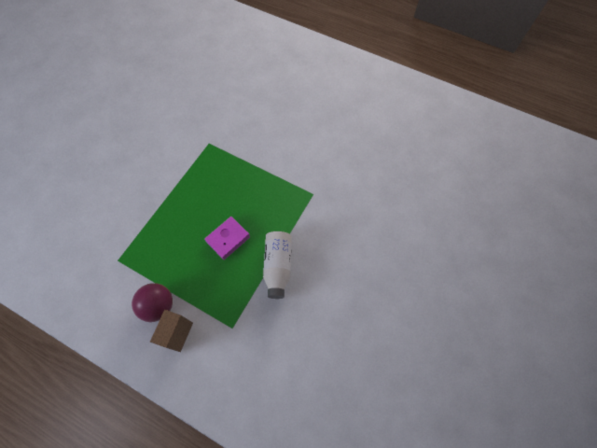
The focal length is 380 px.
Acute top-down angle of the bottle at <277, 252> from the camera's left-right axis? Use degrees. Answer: 89
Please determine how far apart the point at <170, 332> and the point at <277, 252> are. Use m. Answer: 0.220
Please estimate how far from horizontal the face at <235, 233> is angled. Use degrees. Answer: 1
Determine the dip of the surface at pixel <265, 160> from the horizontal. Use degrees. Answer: 0
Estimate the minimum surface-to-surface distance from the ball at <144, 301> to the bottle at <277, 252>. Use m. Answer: 0.163
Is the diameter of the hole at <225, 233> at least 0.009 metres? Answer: yes
